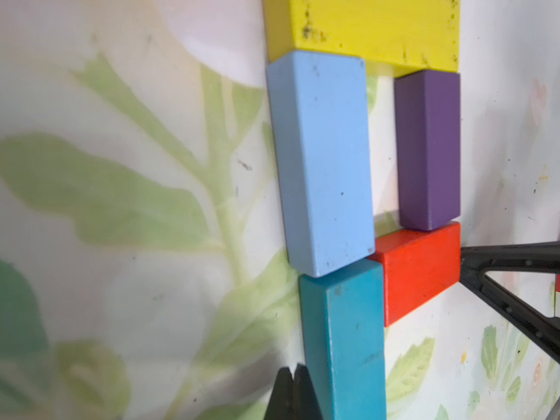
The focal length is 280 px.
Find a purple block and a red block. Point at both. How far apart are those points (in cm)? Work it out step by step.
Purple block: at (427, 149), depth ≈ 11.8 cm
Red block: at (416, 272), depth ≈ 12.2 cm
Difference in the image plane ≈ 4.8 cm
Depth difference = 12.2 - 11.8 = 0.4 cm
Straight-line distance = √(difference in the image plane² + depth difference²) = √(4.8² + 0.4²) = 4.8 cm
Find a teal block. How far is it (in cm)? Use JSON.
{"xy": [347, 373], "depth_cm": 10.2}
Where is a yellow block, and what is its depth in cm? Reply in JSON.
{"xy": [364, 22], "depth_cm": 8.9}
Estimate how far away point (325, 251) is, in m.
0.090
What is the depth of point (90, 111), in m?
0.063
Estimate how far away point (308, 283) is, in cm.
9.8
